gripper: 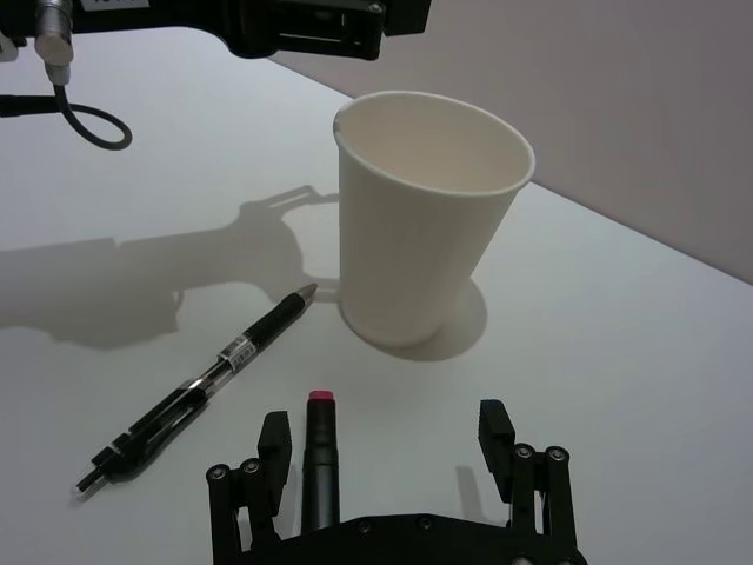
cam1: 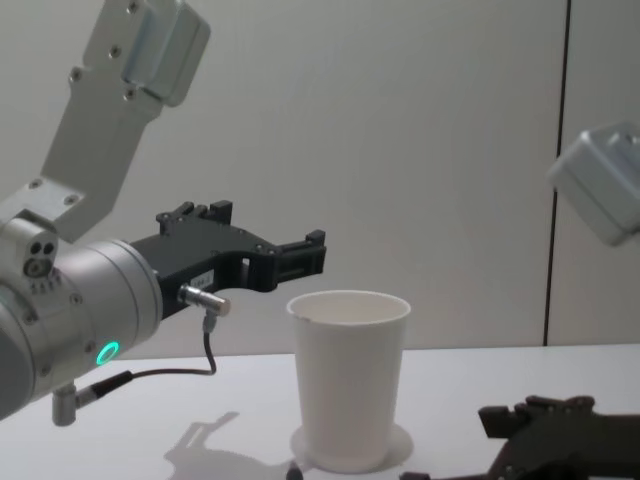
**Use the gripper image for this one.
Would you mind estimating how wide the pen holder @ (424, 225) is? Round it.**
7 cm

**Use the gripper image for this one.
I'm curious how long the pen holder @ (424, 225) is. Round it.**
12 cm

